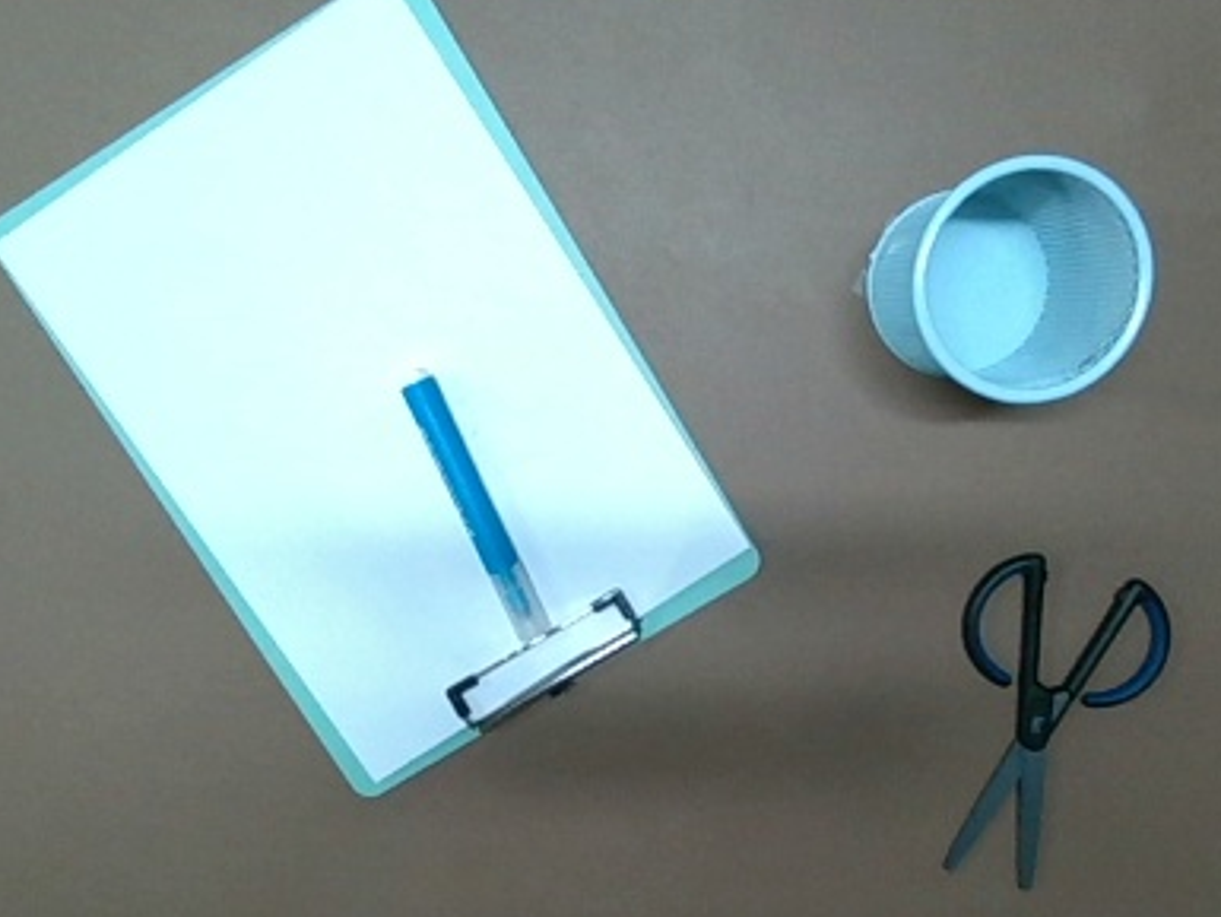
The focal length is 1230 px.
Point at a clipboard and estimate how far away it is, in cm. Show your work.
Pixel: (252, 274)
Endpoints: (192, 94), (570, 680)
Apparent size = √((570 − 192)² + (680 − 94)²) = 697 px
True size ≈ 30.8 cm
Depth = focal length × true size ÷ apparent size = 1230 × 30.8 ÷ 697 = 54.4 cm
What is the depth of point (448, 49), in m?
0.528
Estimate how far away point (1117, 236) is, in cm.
46.3
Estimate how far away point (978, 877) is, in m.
0.597
